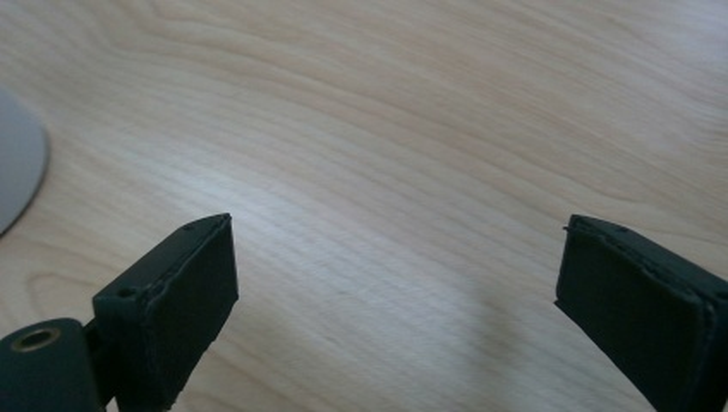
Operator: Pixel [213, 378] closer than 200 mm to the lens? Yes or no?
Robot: Yes.
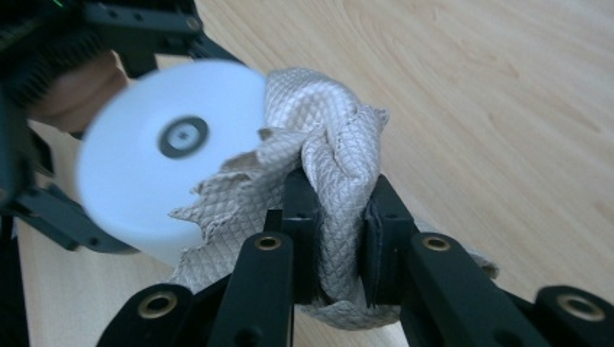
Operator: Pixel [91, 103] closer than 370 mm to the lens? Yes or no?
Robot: Yes.
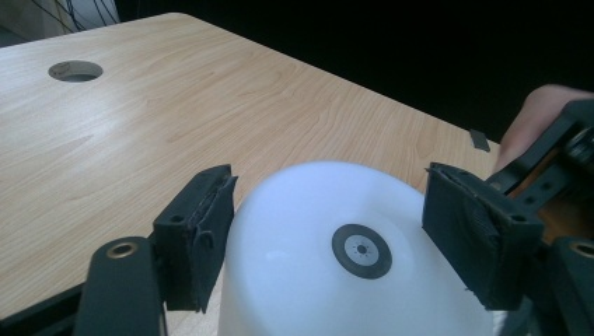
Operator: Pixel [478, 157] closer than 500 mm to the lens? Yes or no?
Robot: Yes.
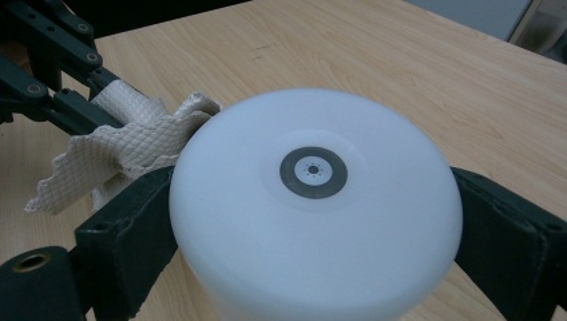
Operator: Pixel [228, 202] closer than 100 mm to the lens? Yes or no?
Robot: Yes.
